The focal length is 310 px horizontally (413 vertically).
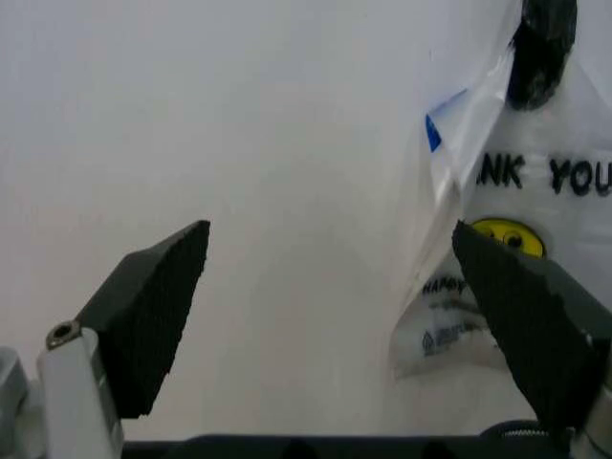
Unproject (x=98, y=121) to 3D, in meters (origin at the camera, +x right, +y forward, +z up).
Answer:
(-0.278, 0.418, 0.112)

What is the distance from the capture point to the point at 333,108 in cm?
41.8

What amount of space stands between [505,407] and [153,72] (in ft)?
2.342

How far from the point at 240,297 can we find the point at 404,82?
33.6cm

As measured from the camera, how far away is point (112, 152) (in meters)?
0.429

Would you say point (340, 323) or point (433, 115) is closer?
point (433, 115)

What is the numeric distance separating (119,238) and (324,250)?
1.016 feet

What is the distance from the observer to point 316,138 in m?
0.428

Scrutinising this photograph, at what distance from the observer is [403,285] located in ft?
1.607

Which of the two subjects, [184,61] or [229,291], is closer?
[184,61]

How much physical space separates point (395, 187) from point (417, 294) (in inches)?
4.60

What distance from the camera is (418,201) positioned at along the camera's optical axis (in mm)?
454

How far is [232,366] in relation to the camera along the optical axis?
1.735 feet

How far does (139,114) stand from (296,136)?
21.4cm

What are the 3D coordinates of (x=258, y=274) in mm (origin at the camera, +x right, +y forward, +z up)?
(-70, 483, -50)

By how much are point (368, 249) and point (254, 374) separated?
253mm

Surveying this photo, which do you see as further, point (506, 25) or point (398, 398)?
point (398, 398)

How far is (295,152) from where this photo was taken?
1.421 feet

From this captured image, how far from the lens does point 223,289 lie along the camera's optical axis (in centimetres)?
48.8

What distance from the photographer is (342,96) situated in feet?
1.359

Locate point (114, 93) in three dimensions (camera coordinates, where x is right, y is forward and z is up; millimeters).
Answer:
(-252, 409, 138)
